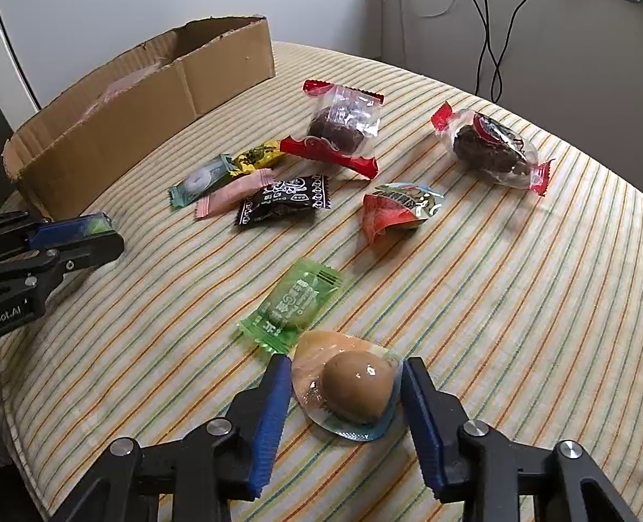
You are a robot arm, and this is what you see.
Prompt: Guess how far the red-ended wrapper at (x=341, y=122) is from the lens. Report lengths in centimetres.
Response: about 17.1 cm

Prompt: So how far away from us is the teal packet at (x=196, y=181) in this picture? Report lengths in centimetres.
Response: about 19.4 cm

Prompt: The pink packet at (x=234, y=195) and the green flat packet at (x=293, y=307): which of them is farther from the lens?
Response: the pink packet

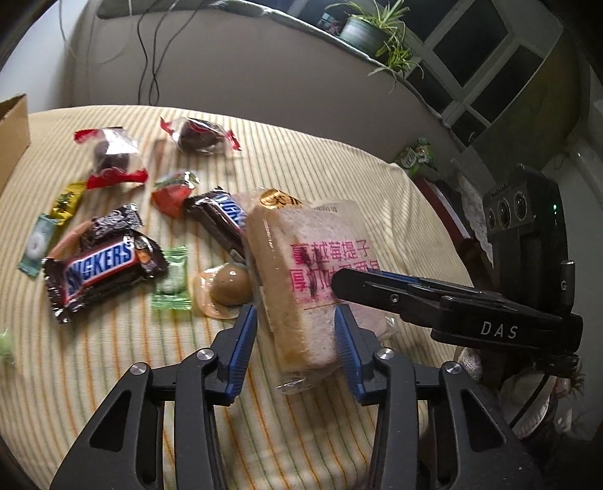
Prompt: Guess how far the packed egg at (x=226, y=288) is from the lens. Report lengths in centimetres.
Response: about 13.5 cm

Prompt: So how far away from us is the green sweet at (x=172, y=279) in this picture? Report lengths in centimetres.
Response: about 12.8 cm

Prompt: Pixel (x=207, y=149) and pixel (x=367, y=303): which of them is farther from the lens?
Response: pixel (x=207, y=149)

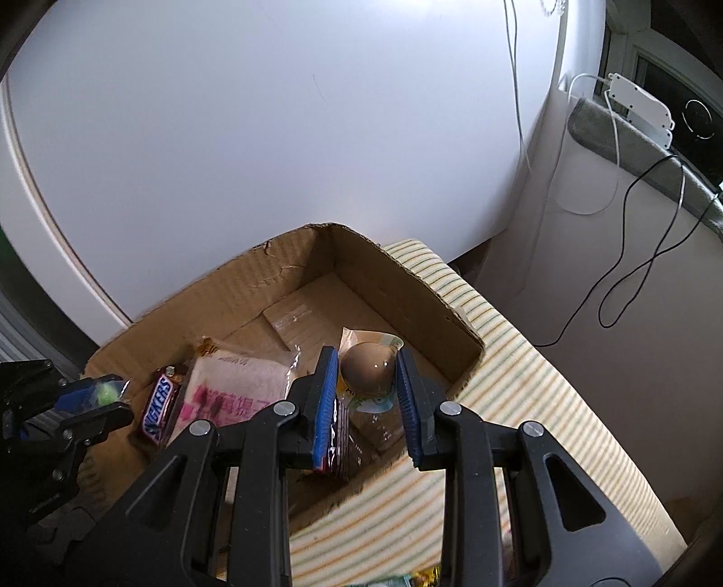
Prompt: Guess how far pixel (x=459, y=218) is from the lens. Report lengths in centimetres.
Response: about 38.7 cm

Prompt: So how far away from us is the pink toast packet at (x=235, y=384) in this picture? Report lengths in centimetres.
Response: about 15.1 cm

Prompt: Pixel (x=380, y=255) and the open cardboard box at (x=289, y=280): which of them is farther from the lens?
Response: the open cardboard box at (x=289, y=280)

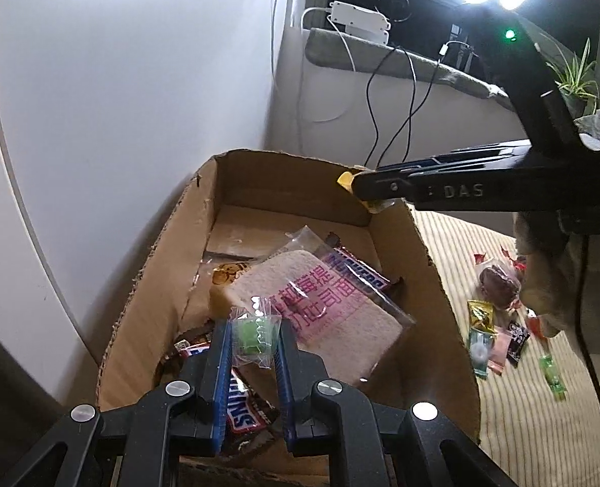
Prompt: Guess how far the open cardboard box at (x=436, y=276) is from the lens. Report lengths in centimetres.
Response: about 18.9 cm

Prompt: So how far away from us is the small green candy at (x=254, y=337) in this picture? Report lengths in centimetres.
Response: about 10.9 cm

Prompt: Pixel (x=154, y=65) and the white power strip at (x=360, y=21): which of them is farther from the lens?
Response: the white power strip at (x=360, y=21)

